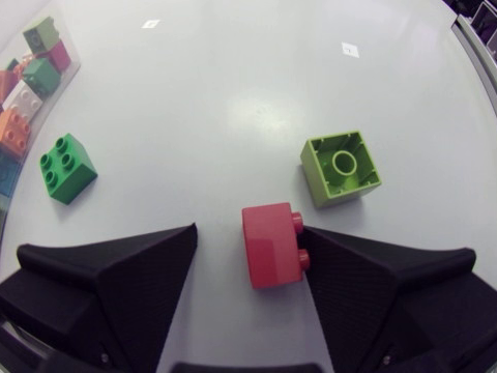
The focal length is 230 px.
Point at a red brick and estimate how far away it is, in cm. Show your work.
Pixel: (271, 244)
Opposite edges: (246, 249), (297, 241)
Size in the image = sqrt((297 - 246)^2 + (249 - 241)^2) = 52 px
Physical size: about 1.9 cm
Distance = focal length * physical size / size in the image = 230 * 1.9 / 52 = 8.4 cm
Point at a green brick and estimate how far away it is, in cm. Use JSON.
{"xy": [68, 169], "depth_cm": 10.9}
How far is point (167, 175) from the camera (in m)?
0.129
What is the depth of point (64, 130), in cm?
14.3
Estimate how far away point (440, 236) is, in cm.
11.1
